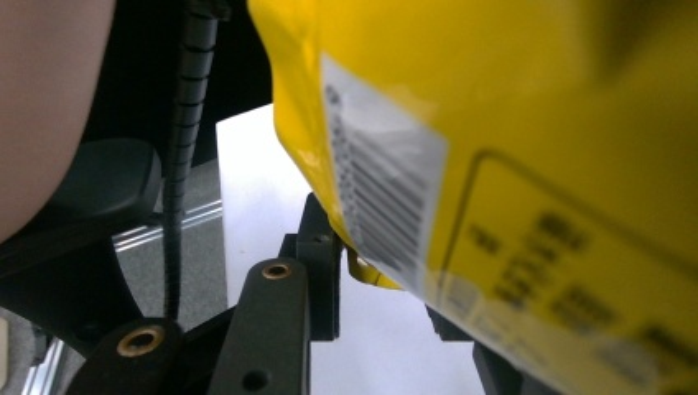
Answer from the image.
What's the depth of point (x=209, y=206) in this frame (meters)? Approximately 1.238 m.
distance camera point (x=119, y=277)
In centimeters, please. It's 28.6 cm away.
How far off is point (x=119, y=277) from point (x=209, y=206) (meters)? About 0.997 m.
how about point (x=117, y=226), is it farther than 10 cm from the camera yes
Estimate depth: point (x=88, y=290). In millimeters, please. Looks like 268 mm.
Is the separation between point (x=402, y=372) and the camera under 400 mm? yes
